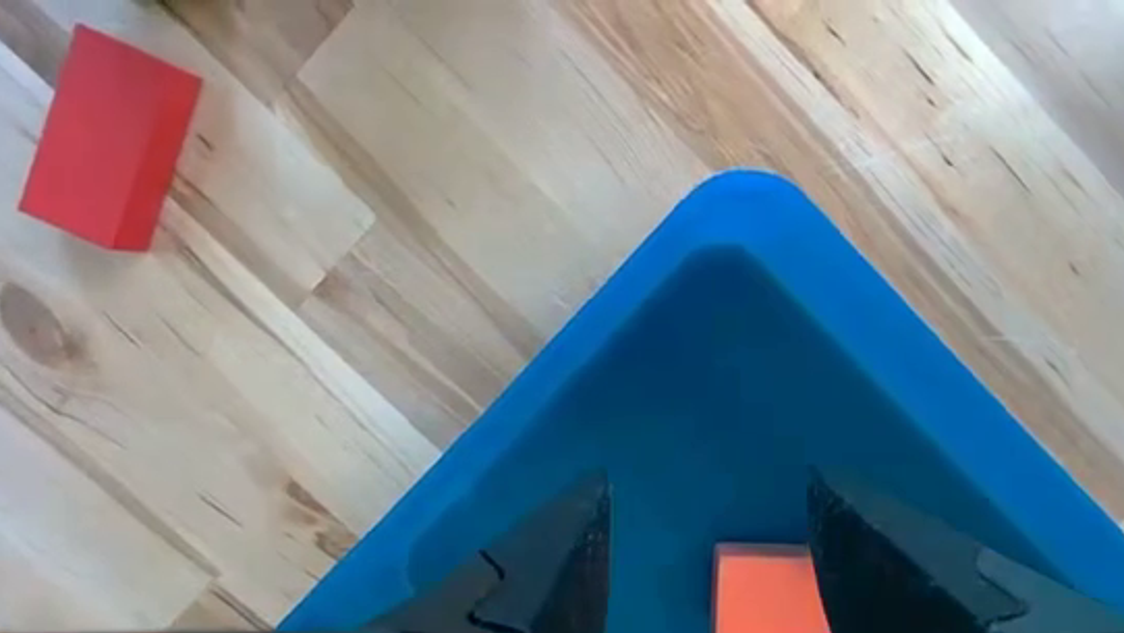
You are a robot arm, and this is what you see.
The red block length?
0.061 m.
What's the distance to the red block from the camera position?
0.205 m.
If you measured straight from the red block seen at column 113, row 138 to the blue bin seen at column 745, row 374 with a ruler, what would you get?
0.213 m.
